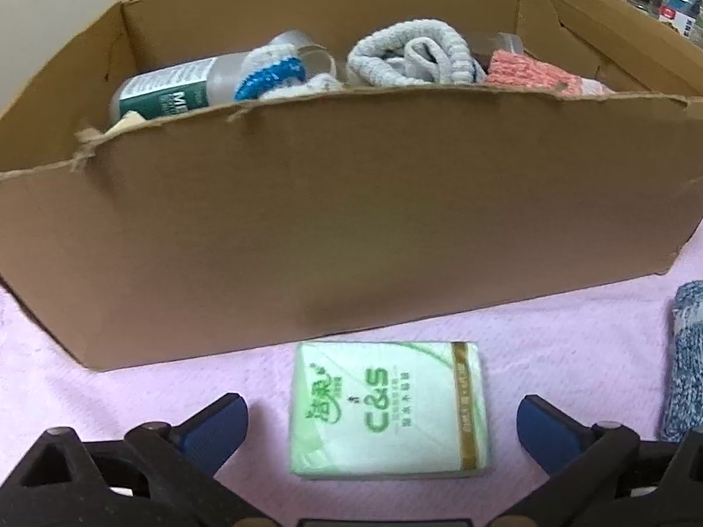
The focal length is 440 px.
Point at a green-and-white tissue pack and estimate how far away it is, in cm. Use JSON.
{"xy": [389, 408], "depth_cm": 13.6}
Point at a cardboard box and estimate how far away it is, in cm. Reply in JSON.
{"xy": [329, 227], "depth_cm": 11.9}
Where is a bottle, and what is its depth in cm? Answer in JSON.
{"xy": [170, 93], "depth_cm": 19.2}
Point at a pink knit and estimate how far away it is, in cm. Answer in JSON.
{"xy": [532, 70], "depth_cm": 18.3}
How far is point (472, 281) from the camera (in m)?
0.159
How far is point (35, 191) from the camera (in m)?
0.085
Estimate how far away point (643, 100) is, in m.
0.100
